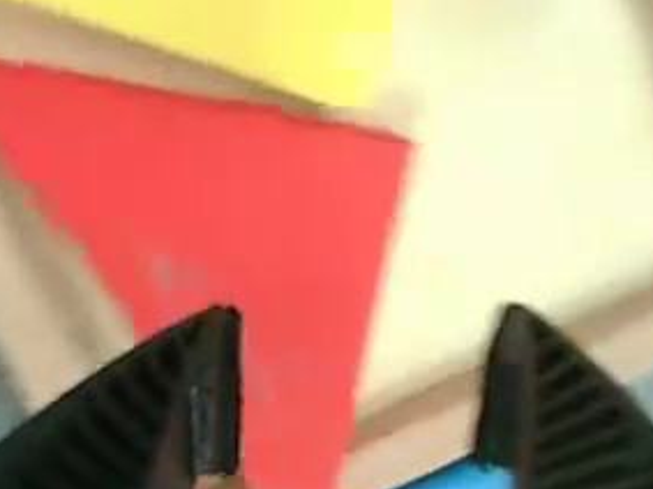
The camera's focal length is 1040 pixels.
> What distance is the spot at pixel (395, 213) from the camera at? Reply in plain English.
The depth at the spot at pixel (395, 213) is 158 millimetres.
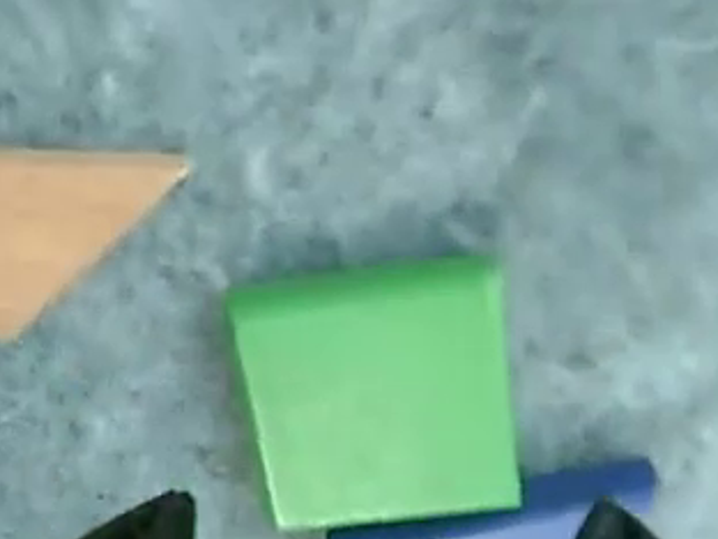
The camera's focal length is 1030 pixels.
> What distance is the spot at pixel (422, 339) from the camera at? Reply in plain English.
The depth at the spot at pixel (422, 339) is 131 millimetres.
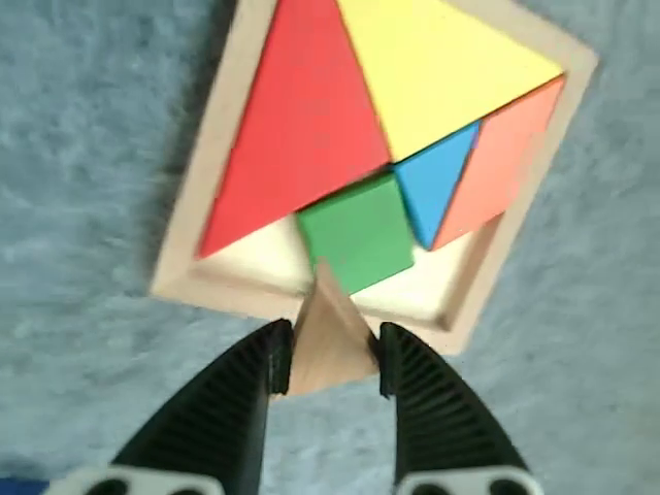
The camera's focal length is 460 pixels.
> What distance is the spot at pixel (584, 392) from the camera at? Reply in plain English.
The depth at the spot at pixel (584, 392) is 249 millimetres.
